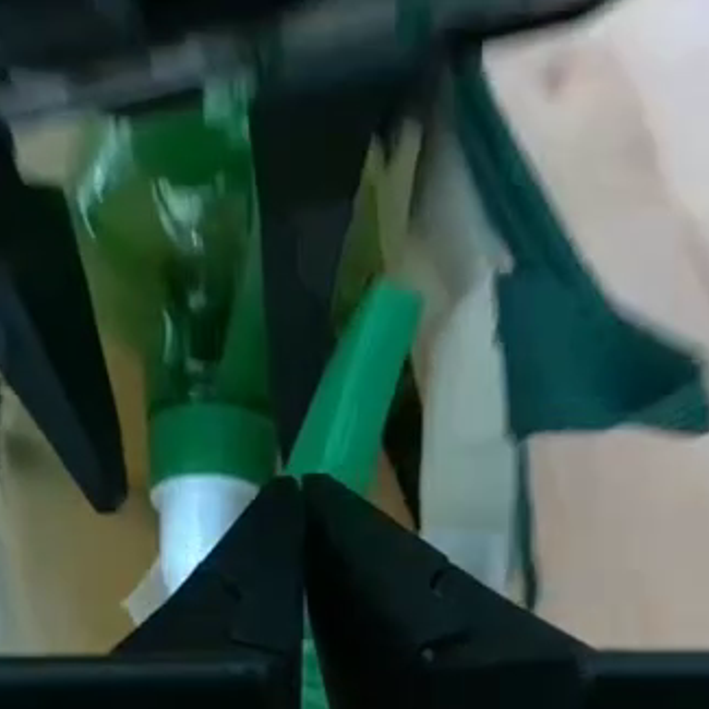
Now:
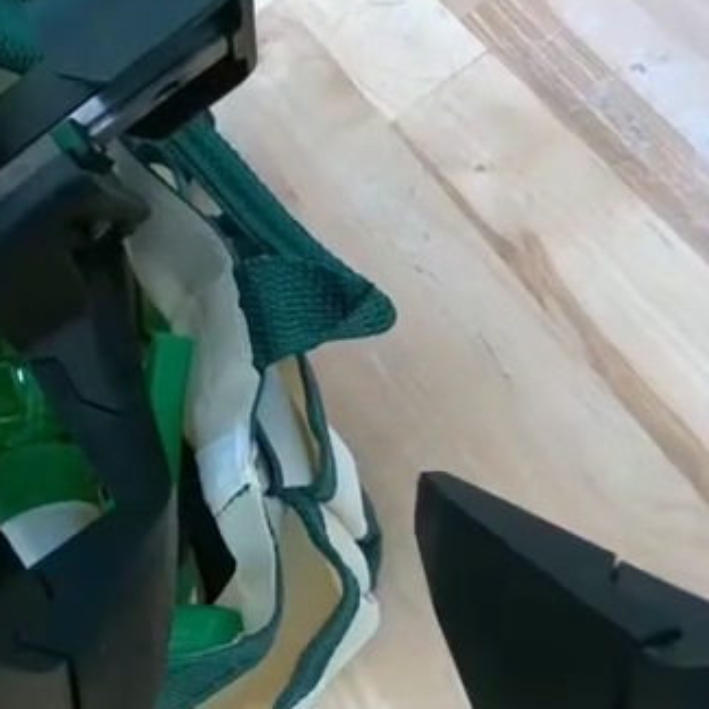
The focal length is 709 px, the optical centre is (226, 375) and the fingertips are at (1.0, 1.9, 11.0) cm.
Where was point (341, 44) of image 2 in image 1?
[664, 113]
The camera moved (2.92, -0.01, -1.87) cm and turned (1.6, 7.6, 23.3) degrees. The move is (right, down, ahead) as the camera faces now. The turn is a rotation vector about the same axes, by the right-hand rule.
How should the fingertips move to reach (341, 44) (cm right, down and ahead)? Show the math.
Match in image 1: (664, 113)
Lens distortion: small
Corrected for the turn = (664, 113) rotated by (-1.6, -7.6, -23.3) degrees = (419, 26)
Shift in x = 419 - 341 = 78 px
Pixels from centre = 419 - 226 = 193 px
Depth = (focal length · move right - pixels from centre · move ahead) / shift = (709 · 2.92 - 193 · (-1.87)) / 78 = (2070.28 - (-360.91)) / 78 = 2431.19 / 78 = 31.2 cm
Right of the camera = (x - centre x) · depth / focal length = (341 - 226) · 31.2 / 709 = 5.1 cm
Down from the camera = (y - centre y) · depth / focal length = (44 - 375) · 31.2 / 709 = -14.6 cm
From the fingertips = (right, down, depth) - fingertips = (5.1, -14.6, 31.2) - (1.0, 1.9, 11.0) = (4.1, -16.5, 20.2) cm
If I closed now, would that point be between the fingertips? no
